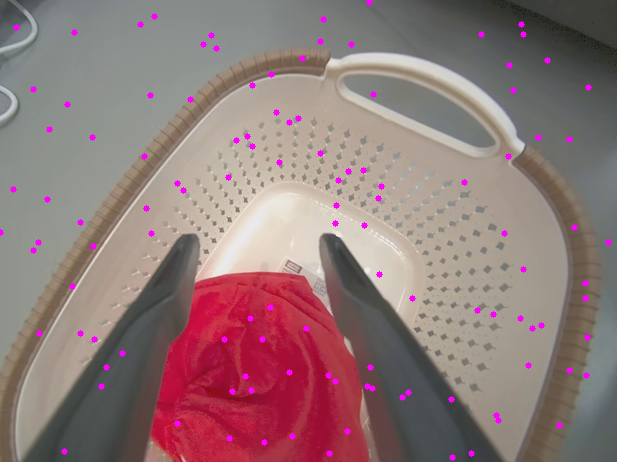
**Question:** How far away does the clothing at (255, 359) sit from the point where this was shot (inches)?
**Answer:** Approx. 8.9 inches

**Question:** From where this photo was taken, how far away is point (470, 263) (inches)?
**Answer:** Approx. 9.4 inches

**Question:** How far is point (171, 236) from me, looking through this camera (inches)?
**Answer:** Approx. 8.7 inches

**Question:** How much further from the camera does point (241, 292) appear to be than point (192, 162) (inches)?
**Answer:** Approx. 1.8 inches

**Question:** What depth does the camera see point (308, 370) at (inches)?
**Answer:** Approx. 8.7 inches

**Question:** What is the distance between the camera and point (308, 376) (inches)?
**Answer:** Approx. 8.6 inches

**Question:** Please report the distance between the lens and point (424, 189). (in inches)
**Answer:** Approx. 9.7 inches

